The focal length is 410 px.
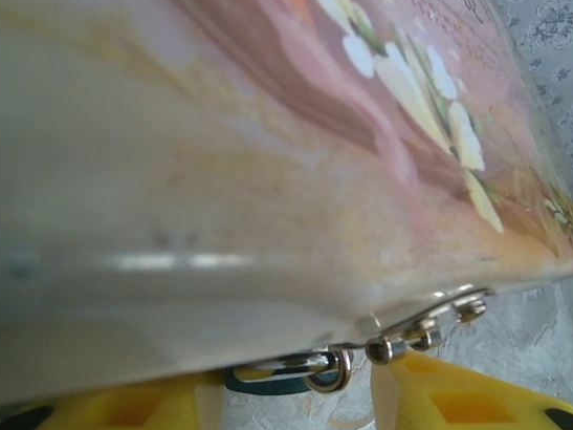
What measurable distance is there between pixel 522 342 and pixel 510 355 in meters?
0.03

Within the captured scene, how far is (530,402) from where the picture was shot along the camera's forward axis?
0.06 metres

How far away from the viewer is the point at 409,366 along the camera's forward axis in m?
0.08

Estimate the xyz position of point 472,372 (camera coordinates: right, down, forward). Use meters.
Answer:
(0.034, 0.029, 0.075)

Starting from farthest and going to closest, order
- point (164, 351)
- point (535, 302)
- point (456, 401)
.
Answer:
point (535, 302), point (456, 401), point (164, 351)

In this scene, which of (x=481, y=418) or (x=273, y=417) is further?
(x=273, y=417)

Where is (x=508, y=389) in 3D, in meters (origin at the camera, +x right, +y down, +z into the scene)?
(0.038, 0.029, 0.069)

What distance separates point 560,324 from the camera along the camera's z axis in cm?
37.1

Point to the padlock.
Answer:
[266, 378]

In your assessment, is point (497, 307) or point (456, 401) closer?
point (456, 401)

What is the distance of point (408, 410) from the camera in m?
0.07

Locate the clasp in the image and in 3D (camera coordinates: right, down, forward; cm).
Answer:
(427, 323), at (2.2, 1.7, 6.5)

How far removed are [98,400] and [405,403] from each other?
5.1cm

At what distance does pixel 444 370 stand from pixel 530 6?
585 millimetres

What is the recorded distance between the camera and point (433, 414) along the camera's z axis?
6.2 centimetres

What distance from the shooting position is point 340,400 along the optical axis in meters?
0.14

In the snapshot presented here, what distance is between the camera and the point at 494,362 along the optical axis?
24.0cm

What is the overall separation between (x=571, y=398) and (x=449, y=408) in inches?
12.94

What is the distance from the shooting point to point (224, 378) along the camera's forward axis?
0.301ft

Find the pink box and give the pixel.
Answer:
(266, 119)
